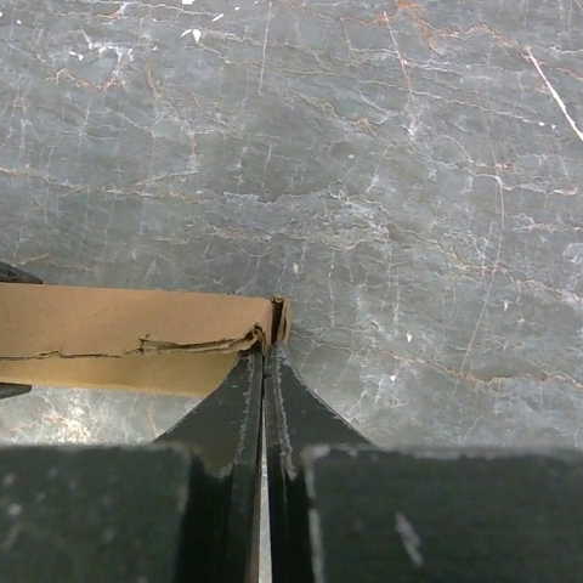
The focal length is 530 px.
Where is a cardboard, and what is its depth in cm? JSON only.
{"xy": [9, 333], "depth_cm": 14.6}
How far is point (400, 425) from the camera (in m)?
0.281
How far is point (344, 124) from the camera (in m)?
0.309
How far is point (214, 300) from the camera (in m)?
0.149
